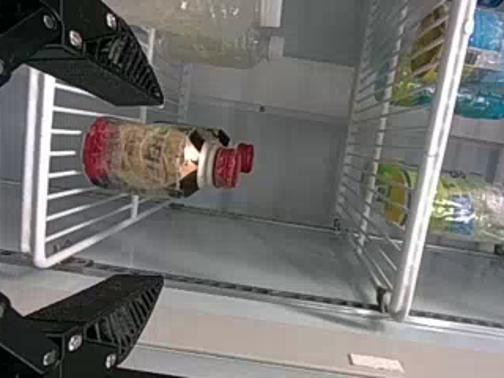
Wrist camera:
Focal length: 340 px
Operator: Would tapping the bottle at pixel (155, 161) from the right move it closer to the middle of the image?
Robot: No
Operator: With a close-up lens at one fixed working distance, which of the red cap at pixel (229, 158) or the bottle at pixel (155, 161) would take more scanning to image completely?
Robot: The bottle
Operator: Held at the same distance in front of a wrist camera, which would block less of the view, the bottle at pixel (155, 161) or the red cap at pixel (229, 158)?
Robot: The red cap
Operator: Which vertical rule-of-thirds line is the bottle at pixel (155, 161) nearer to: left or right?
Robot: Left
